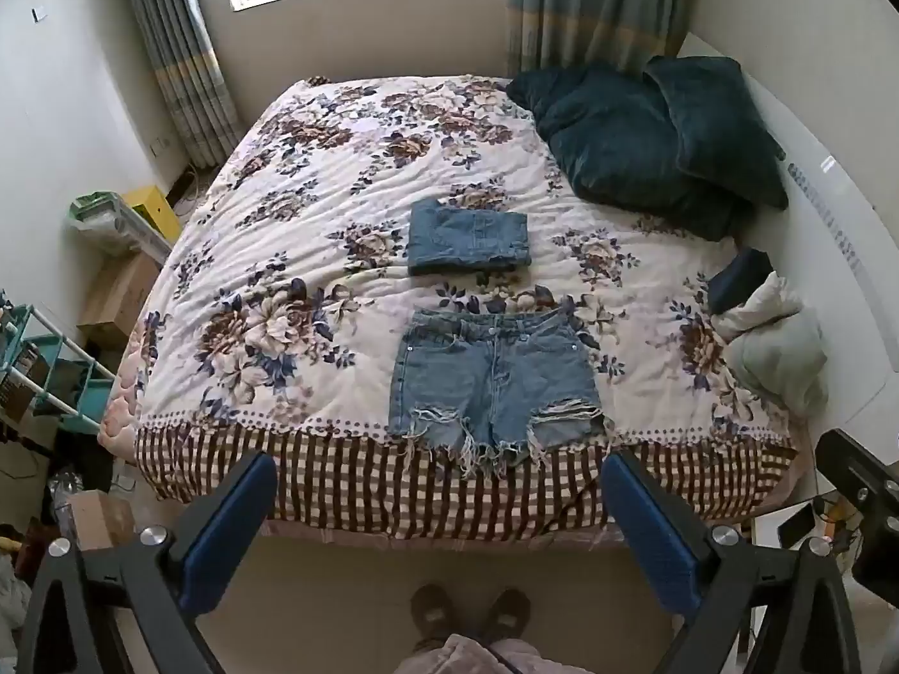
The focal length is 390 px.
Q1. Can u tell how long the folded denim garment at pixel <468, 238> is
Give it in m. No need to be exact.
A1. Probably 0.30 m.

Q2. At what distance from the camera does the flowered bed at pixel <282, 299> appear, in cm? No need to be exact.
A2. It's about 88 cm away.

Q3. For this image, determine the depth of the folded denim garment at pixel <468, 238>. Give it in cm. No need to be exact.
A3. Roughly 92 cm.

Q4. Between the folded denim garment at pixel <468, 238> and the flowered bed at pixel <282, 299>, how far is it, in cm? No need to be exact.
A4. Roughly 47 cm.

